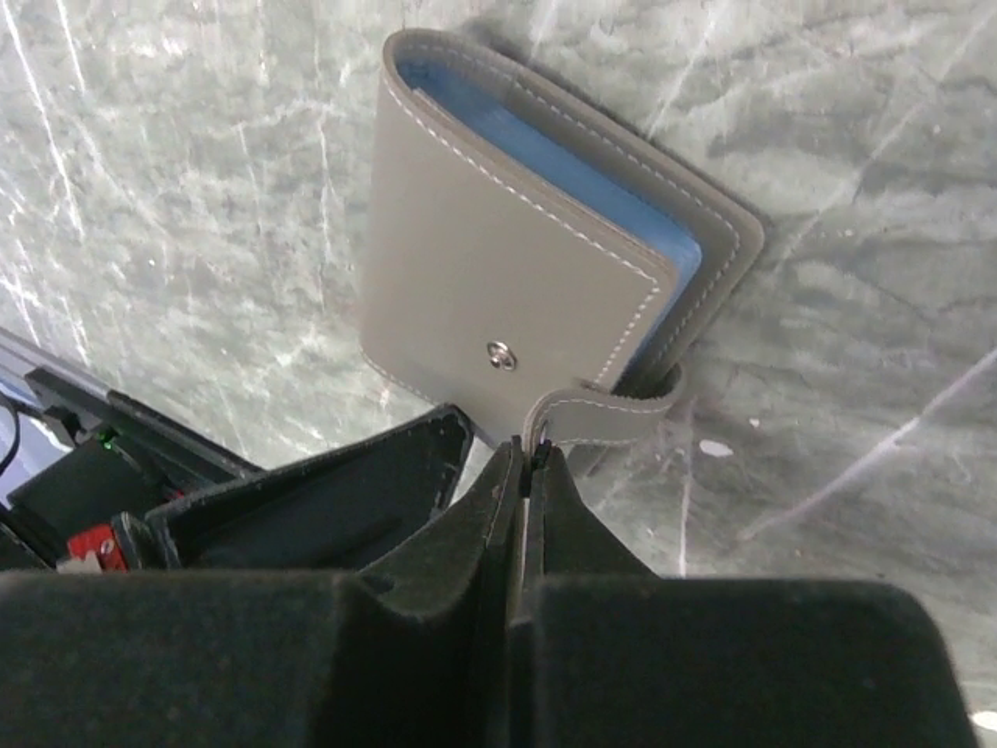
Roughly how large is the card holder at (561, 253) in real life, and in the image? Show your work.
True span ≈ 7.9 cm
Edge pixels: (373, 169), (676, 359)
Apparent span = √((676 − 373)² + (359 − 169)²) = 358 px
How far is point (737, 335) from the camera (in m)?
0.149
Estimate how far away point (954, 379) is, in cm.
12.9
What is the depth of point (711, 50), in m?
0.117
